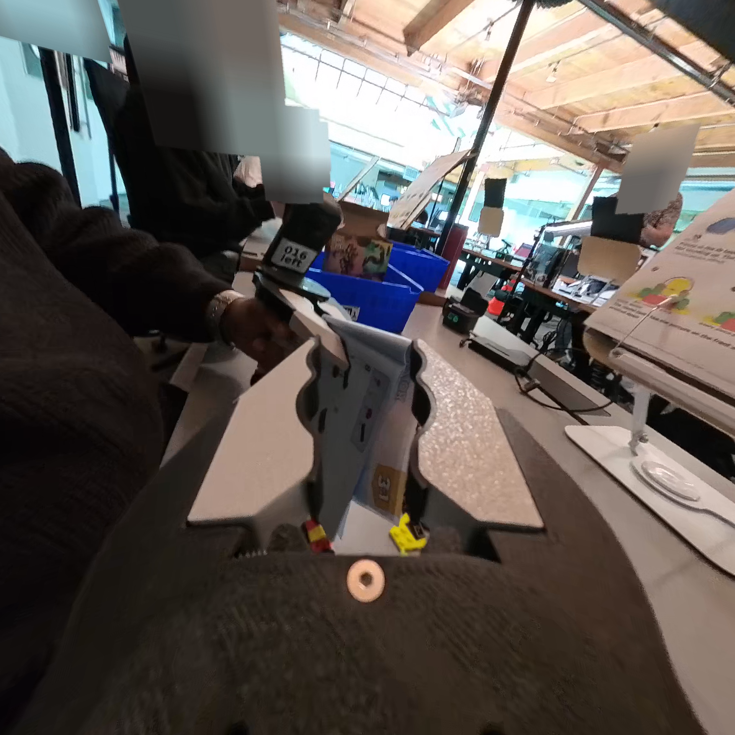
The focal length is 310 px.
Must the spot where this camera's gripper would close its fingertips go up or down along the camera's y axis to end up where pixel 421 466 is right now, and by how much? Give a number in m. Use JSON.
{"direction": "down", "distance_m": 0.038}

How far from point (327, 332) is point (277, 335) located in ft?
0.265

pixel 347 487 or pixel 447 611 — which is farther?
pixel 347 487

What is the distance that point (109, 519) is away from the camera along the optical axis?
18.1 cm

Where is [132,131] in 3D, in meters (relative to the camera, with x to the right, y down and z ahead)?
(-0.633, -0.636, 0.831)

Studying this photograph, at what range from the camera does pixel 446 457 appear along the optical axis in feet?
0.249

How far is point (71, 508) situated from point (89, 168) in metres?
5.248

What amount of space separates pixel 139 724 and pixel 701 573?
0.462 meters

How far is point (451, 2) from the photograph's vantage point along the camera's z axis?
3.947m

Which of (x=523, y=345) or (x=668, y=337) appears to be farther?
(x=523, y=345)

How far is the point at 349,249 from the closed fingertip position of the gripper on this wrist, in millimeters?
551

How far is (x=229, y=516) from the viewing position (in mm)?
63

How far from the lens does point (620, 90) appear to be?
190.34 inches

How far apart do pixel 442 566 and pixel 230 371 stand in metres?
0.387

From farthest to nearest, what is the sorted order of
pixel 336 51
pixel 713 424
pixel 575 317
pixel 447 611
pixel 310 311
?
pixel 336 51 > pixel 575 317 > pixel 713 424 > pixel 310 311 > pixel 447 611

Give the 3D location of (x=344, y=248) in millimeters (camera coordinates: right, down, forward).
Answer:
(-49, -249, 646)

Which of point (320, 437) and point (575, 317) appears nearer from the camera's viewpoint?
point (320, 437)

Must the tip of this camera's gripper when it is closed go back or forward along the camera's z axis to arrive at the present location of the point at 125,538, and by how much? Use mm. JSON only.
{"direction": "back", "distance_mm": 94}

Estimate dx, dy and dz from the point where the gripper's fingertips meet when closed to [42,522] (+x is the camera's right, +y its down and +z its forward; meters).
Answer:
(-0.158, 0.090, -0.003)

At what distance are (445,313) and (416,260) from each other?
0.696ft

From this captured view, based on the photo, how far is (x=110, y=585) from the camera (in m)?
0.053

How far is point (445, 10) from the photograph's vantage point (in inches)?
160.77

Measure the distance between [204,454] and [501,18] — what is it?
6334mm

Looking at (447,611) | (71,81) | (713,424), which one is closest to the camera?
(447,611)

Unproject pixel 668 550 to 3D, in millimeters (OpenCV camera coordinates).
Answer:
(306, 186, 313)

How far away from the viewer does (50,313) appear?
204mm

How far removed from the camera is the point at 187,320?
14.01 inches
